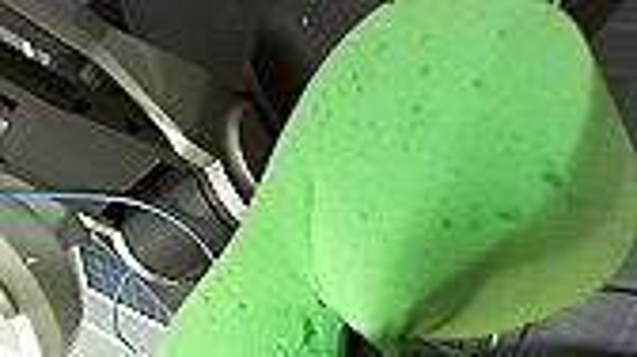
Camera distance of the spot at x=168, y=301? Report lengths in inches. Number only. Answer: 17.1
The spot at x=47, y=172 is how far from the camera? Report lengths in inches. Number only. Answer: 9.3
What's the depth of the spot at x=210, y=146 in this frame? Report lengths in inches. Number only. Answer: 8.7
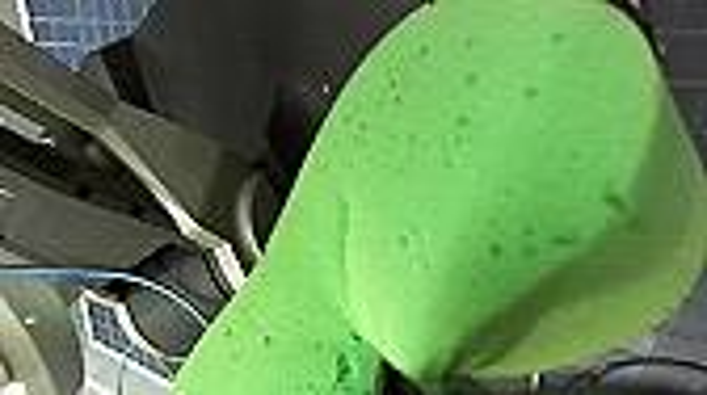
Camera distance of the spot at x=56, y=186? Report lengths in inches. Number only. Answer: 7.8
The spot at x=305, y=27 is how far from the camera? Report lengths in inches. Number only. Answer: 10.9
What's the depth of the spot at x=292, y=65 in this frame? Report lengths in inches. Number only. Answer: 11.5
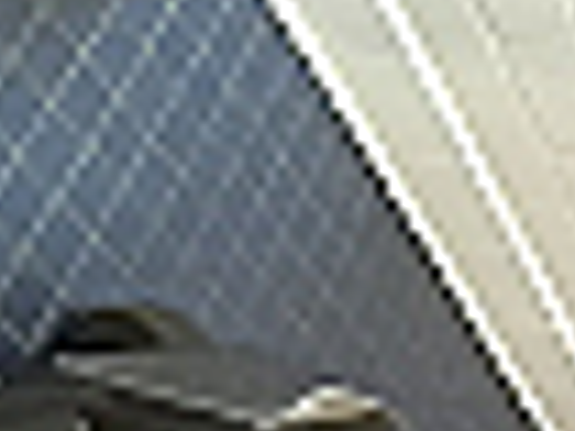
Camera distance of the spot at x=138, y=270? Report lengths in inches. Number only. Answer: 32.7
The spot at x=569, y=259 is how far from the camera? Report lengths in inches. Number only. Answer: 45.8
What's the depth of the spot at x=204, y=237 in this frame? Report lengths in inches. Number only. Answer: 35.4
